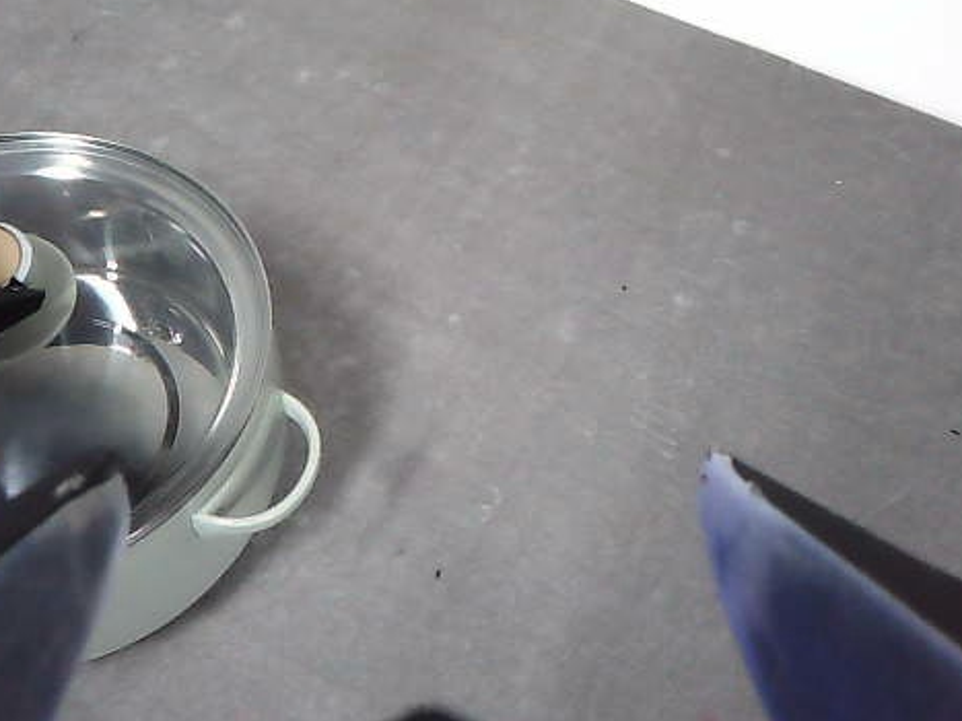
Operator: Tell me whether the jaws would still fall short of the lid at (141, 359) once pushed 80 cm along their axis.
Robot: no
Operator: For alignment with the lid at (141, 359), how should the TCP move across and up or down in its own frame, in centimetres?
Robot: left: 16.2; down: 16.4
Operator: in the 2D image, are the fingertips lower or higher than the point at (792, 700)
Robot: higher
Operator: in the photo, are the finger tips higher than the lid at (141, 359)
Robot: no
